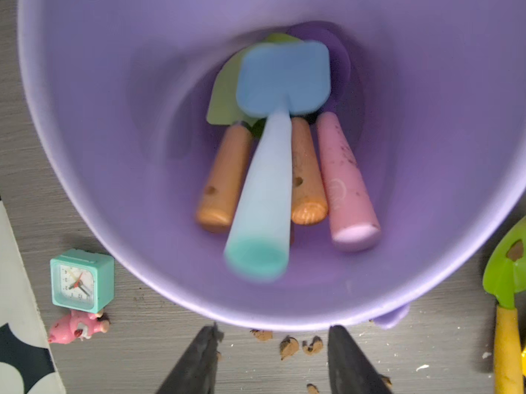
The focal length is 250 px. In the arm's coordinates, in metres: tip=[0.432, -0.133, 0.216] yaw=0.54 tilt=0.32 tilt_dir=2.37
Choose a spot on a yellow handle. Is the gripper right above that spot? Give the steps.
Yellow handle: pixel (506, 348)
Going straight down, the gripper lands at: (272, 315)
Error right in the picture ≈ 0.246 m
Error up in the picture ≈ -0.130 m
Picture right, in the arm's axes = (cos(yaw), sin(yaw)) = (cos(0.54), sin(0.54)) = (0.858, 0.514)
Picture up, in the arm's axes = (-sin(yaw), cos(yaw)) = (-0.514, 0.858)
Move = error right · picture right + error up · picture up = 0.246 · (0.858, 0.514) + (-0.130) · (-0.514, 0.858) = (0.278, 0.015) m
New position = tip + move = (0.432, -0.133) + (0.278, 0.015) = (0.710, -0.118) m
Length of the move = √(0.278² + 0.015²) = 0.278 m
Lined up (within 0.02 m)? 0.278 ≥ 0.02, so no
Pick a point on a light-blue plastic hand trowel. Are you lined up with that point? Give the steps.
Light-blue plastic hand trowel: pixel (285, 75)
Going straight down, the gripper lands at: (272, 315)
Error right in the picture ≈ 0.004 m
Error up in the picture ≈ 0.115 m
Picture right, in the arm's axes = (cos(yaw), sin(yaw)) = (cos(0.54), sin(0.54)) = (0.858, 0.514)
Picture up, in the arm's axes = (-sin(yaw), cos(yaw)) = (-0.514, 0.858)
Move = error right · picture right + error up · picture up = 0.004 · (0.858, 0.514) + 0.115 · (-0.514, 0.858) = (-0.056, 0.101) m
New position = tip + move = (0.432, -0.133) + (-0.056, 0.101) = (0.376, -0.032) m
Length of the move = √((-0.056)² + 0.101²) = 0.115 m
Lined up (within 0.02 m)? 0.115 ≥ 0.02, so no
